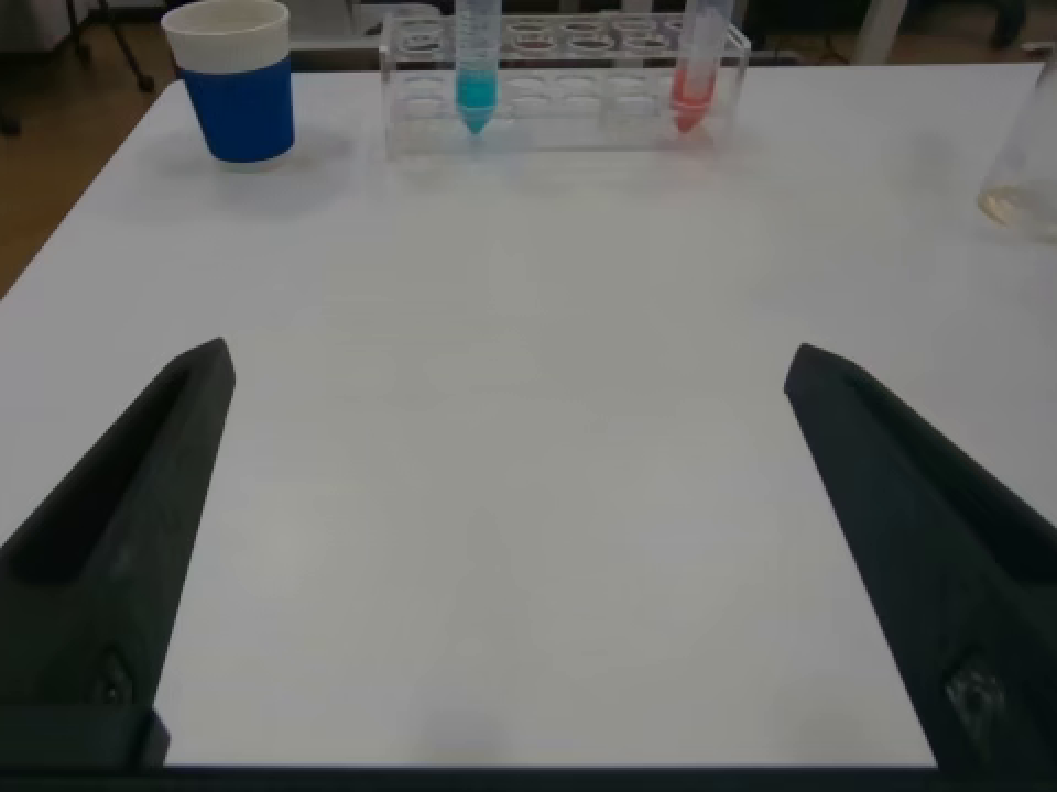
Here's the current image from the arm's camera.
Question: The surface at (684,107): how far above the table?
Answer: about 3.0 cm

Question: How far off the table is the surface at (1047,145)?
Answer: about 5.3 cm

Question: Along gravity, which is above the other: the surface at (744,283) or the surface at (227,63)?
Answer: the surface at (227,63)

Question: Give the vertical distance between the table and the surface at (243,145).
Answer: about 1.8 cm

